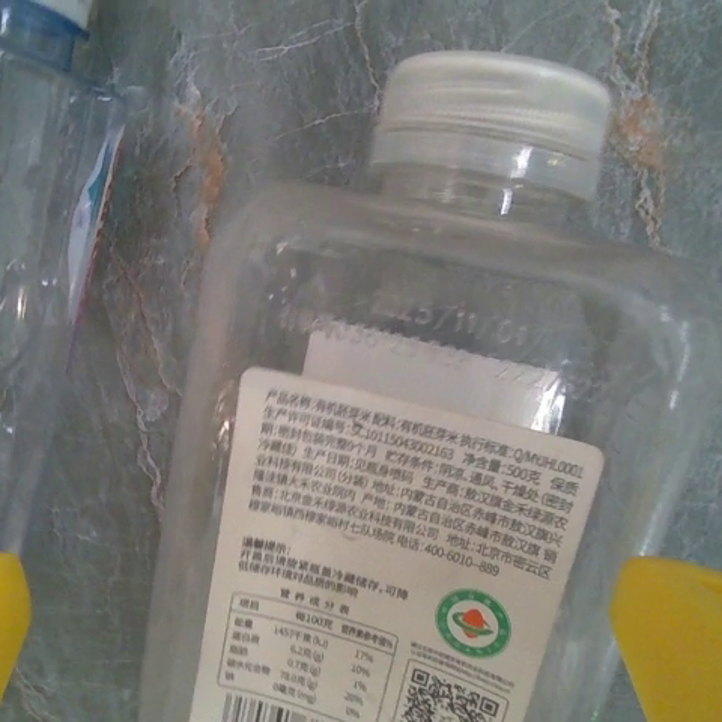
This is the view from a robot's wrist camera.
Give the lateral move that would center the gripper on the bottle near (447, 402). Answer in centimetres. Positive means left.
-2
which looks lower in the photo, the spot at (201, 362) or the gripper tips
the gripper tips
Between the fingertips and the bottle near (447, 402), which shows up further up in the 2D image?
the bottle near (447, 402)
